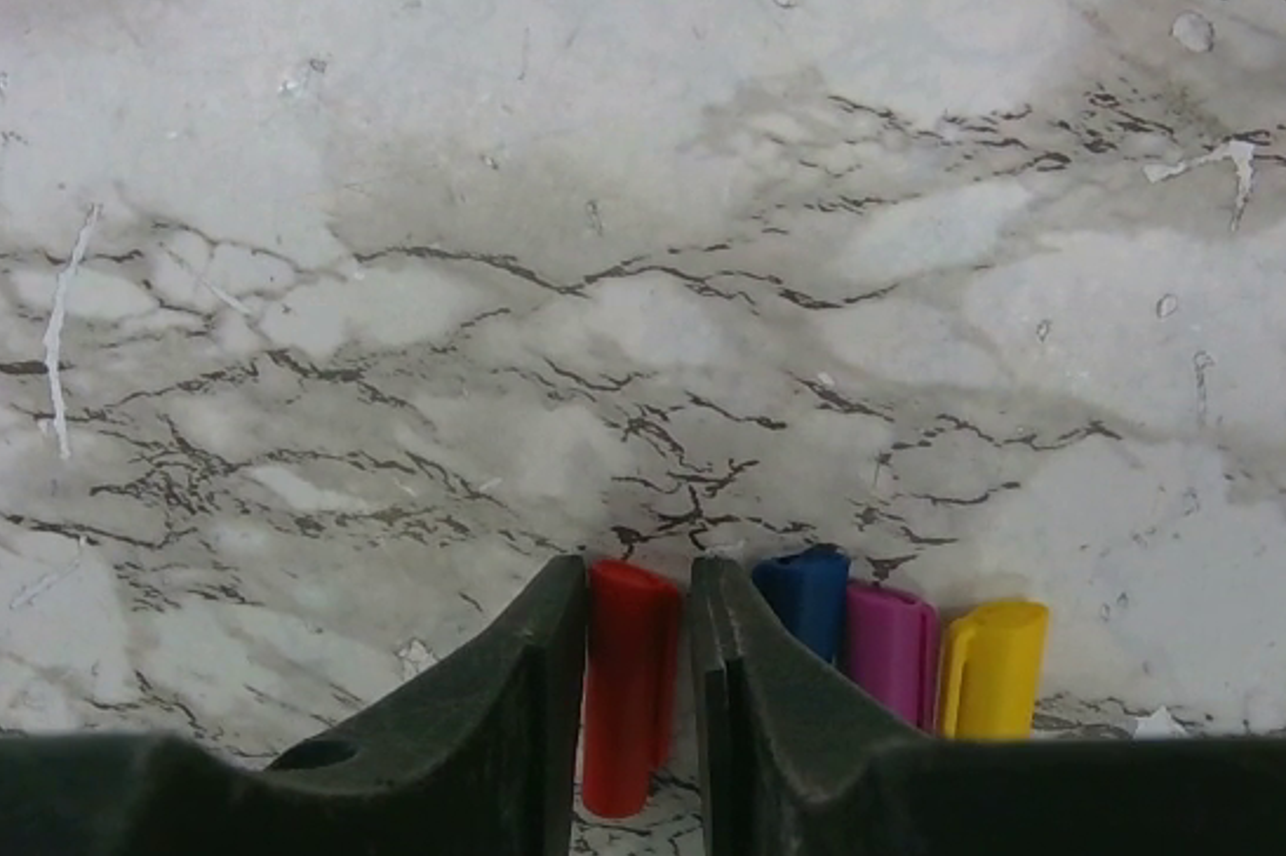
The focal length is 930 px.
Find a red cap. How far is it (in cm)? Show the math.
Pixel: (626, 680)
Opposite edges: (626, 817), (635, 568)
Span in the image = sqrt((635 - 626)^2 + (817 - 568)^2) = 249 px
Physical span: about 4.2 cm
Depth = focal length * physical span / span in the image = 930 * 4.2 / 249 = 15.7 cm
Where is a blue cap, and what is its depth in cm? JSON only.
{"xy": [807, 598], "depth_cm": 14.2}
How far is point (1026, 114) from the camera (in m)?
0.137
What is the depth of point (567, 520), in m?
0.153
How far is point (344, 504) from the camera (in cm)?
15.5
